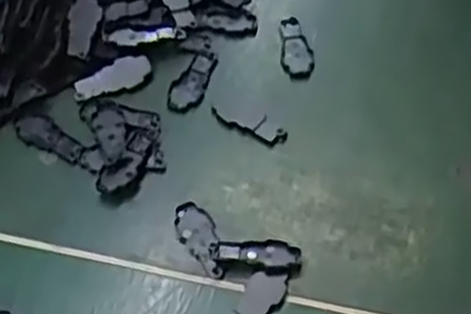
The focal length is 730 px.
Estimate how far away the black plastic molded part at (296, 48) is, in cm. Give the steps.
Opposite edges: (294, 16), (296, 80)
Real size: about 3.3 cm
Size in pixels = sqrt((296 - 294)^2 + (80 - 16)^2) = 64 px
Depth = focal length * real size / size in pixels = 730 * 3.3 / 64 = 37.6 cm
